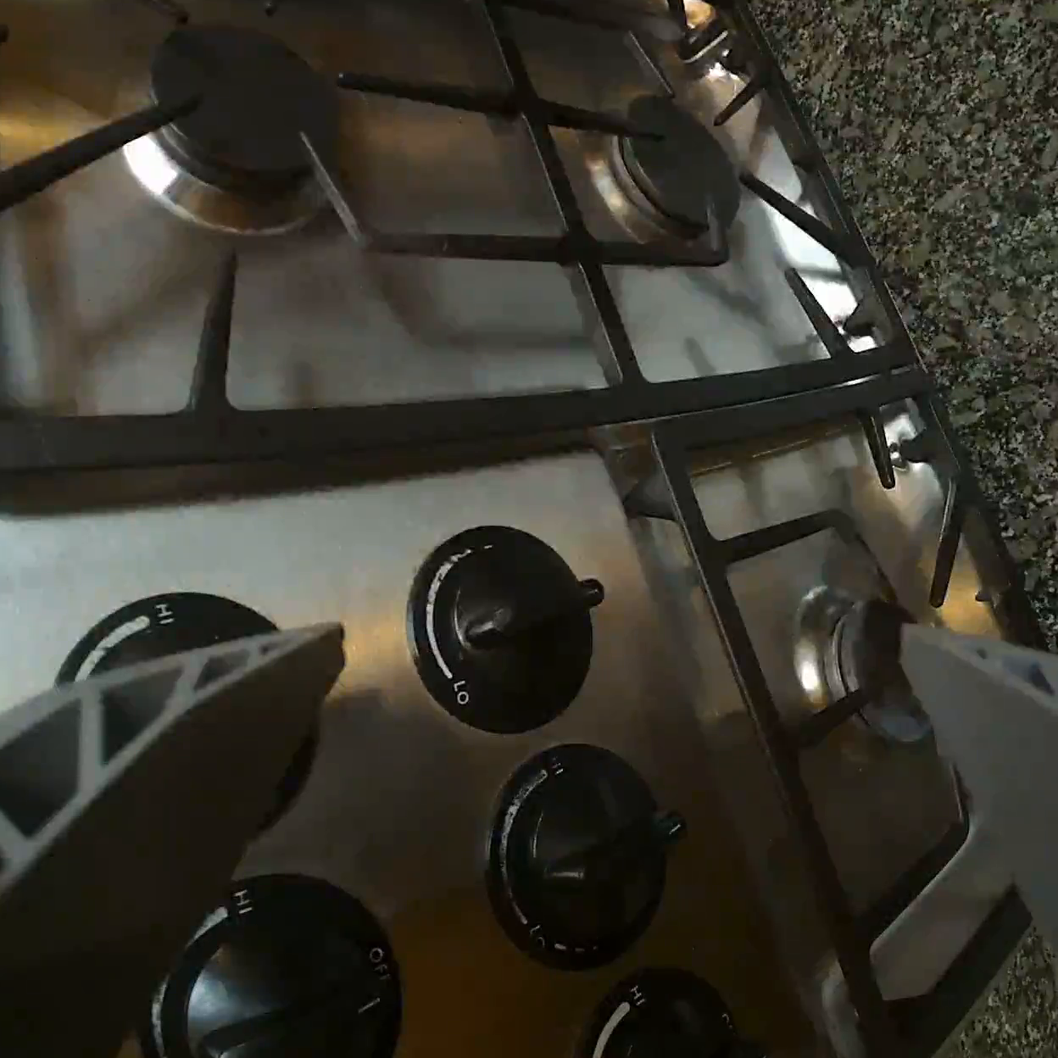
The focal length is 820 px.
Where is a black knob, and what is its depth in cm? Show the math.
Position in the image: (505, 626)
Edges: (481, 730), (519, 530)
Apparent span = √((519 - 481)² + (730 - 530)²) = 204 px
Actual span ≈ 6.7 cm
Depth = focal length × actual span / apparent span = 820 × 6.7 / 204 = 26.9 cm
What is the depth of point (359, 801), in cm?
22.3
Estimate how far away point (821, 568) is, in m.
0.38
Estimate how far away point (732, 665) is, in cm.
30.8
